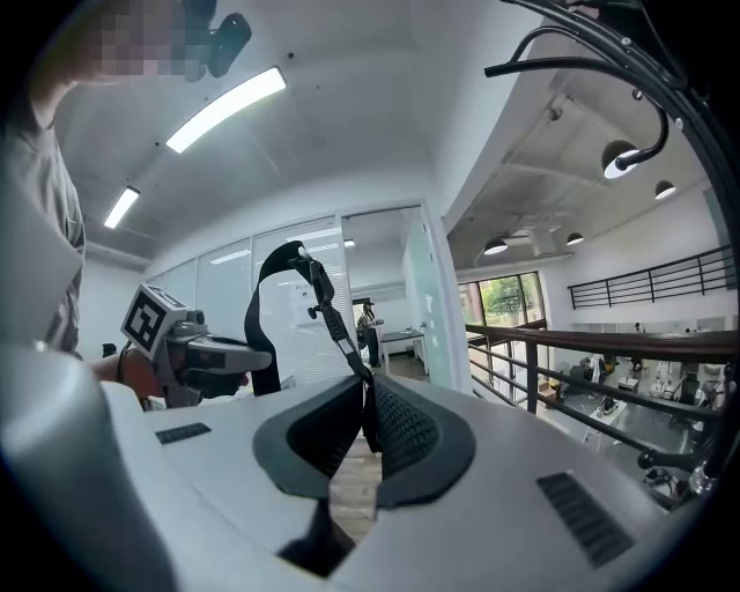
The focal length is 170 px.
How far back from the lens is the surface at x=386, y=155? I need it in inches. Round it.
It's about 68 in away.

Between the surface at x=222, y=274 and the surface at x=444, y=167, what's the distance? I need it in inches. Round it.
Around 106 in.

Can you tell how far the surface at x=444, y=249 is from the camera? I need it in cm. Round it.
Approximately 157 cm.

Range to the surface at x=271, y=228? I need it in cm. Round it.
It's roughly 172 cm from the lens.

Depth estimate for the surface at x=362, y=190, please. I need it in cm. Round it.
Around 172 cm.

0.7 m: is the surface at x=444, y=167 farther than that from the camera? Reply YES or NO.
YES

